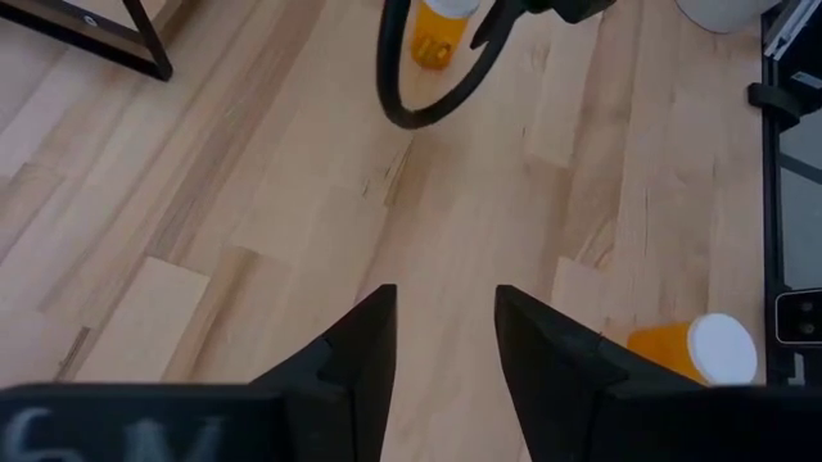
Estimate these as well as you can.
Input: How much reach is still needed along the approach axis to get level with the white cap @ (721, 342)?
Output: 12.7 centimetres
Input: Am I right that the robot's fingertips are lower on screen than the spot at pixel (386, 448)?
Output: no
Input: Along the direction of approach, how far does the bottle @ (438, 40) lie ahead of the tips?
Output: 26.5 centimetres
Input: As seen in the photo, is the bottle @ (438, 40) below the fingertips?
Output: no
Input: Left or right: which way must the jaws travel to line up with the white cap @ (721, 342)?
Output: right
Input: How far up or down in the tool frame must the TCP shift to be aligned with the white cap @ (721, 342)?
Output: 9.8 centimetres down
